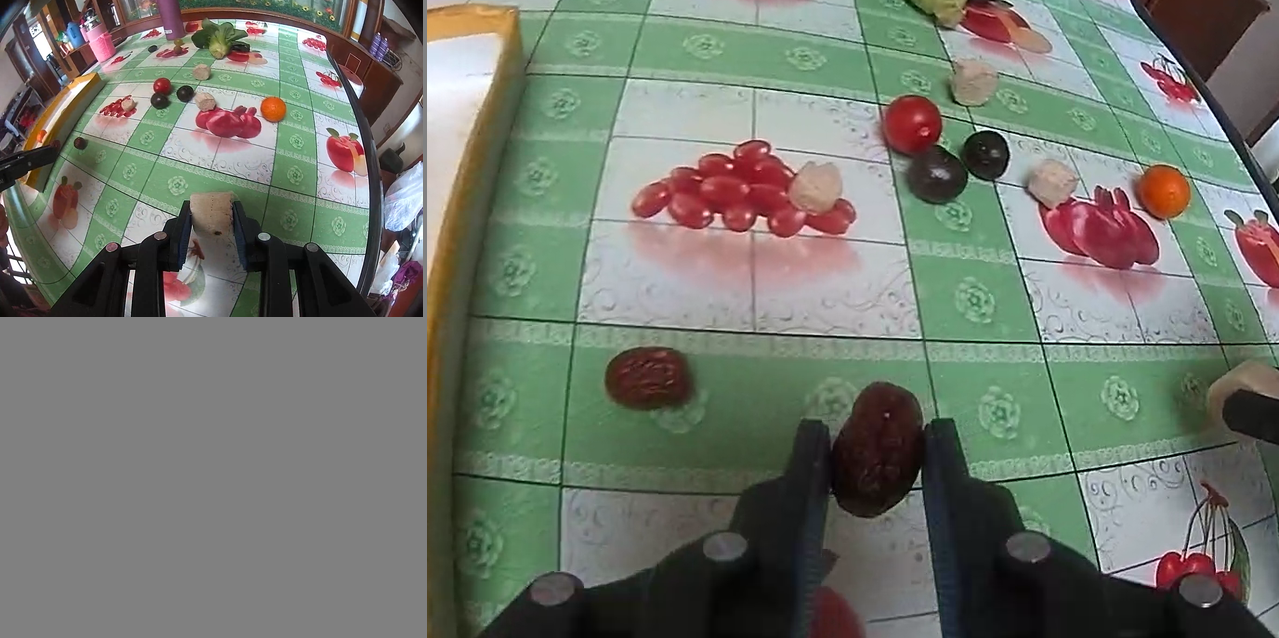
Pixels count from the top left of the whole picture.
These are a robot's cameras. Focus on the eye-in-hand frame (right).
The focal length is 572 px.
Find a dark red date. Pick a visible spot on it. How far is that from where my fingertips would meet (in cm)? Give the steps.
Where the fingertips would meet: at (871, 439), depth ≈ 13.1 cm
Dark red date: at (874, 460), depth ≈ 11.3 cm
Ahead = object depth - fingertip depth = 11.3 - 13.1 = -1.8 cm
Right of the fingertips ≈ 0.1 cm
Down from the fingertips ≈ 0.0 cm
Straight-line distance = √(ahead² + right² + down²) = √((-1.8)² + 0.1² + 0.0²) = 1.8 cm
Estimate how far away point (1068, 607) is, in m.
0.062
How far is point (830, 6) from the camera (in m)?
0.348
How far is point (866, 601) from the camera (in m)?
0.167
